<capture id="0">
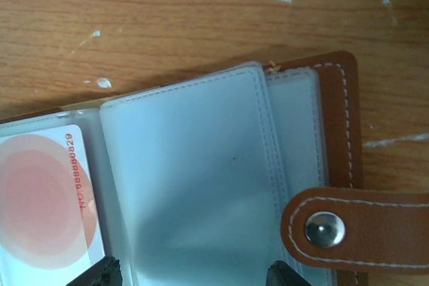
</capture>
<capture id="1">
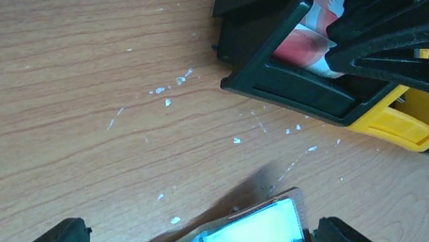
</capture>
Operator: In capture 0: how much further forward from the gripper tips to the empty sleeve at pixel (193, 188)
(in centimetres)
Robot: 1.1 cm
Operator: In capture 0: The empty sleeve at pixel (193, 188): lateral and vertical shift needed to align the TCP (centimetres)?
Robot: Left 0.1 cm and up 2.5 cm
